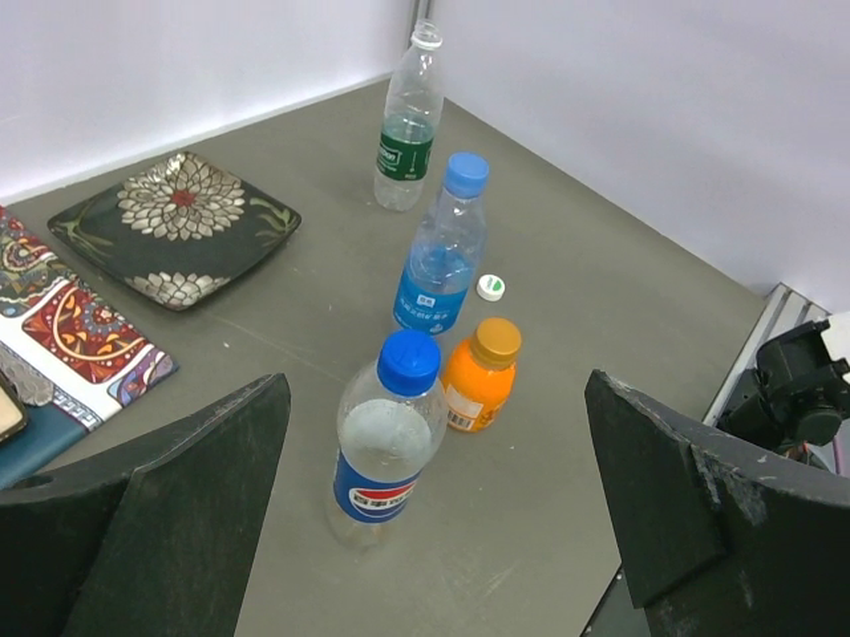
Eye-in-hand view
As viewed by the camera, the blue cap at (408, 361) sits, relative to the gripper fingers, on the left.
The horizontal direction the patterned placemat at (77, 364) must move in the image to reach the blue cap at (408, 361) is right.
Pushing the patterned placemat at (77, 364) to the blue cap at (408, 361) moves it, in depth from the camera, closer
